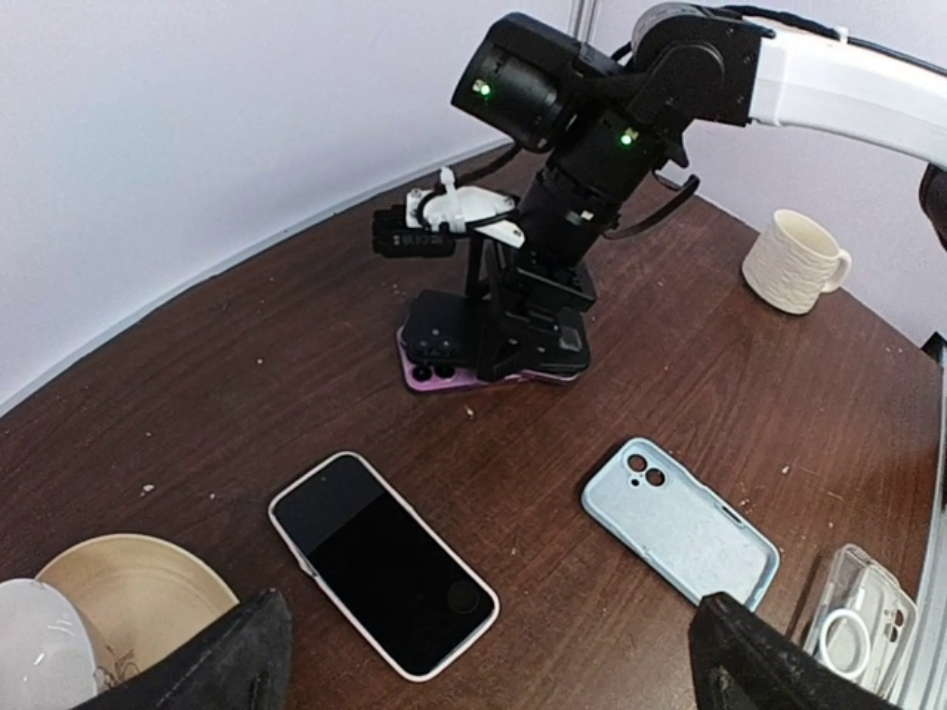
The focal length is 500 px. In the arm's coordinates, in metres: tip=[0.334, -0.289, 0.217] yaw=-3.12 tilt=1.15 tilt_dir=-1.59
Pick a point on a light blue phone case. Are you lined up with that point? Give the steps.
Light blue phone case: at (678, 525)
Where the gripper would land if it went straight down: (457, 697)
Error right in the image ~ 0.154 m
Error up in the image ~ 0.115 m
Image right, in the arm's axes = (cos(yaw), sin(yaw)) = (cos(-3.12), sin(-3.12)) = (-1.000, -0.022)
Image up, in the arm's axes = (-sin(yaw), cos(yaw)) = (0.022, -1.000)
Move = error right * image right + error up * image up = 0.154 * (-1.000, -0.022) + 0.115 * (0.022, -1.000) = (-0.151, -0.118) m
Goal = tip + move = (0.334, -0.289) + (-0.151, -0.118) = (0.183, -0.407) m
Distance to move = sqrt((-0.151)**2 + (-0.118)**2) = 0.192 m
Lined up (within 0.02 m)? 0.192 >= 0.02, so no
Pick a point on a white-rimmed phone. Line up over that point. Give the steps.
White-rimmed phone: at (419, 605)
Where the gripper would land if it went straight down: (457, 697)
Error right in the image ~ -0.024 m
Error up in the image ~ 0.054 m
Image right, in the arm's axes = (cos(yaw), sin(yaw)) = (cos(-3.12), sin(-3.12)) = (-1.000, -0.022)
Image up, in the arm's axes = (-sin(yaw), cos(yaw)) = (0.022, -1.000)
Move = error right * image right + error up * image up = -0.024 * (-1.000, -0.022) + 0.054 * (0.022, -1.000) = (0.025, -0.053) m
Goal = tip + move = (0.334, -0.289) + (0.025, -0.053) = (0.359, -0.342) m
Distance to move = sqrt(0.025**2 + (-0.053)**2) = 0.059 m
Lined up before moving (within 0.02 m)? 0.059 >= 0.02, so no
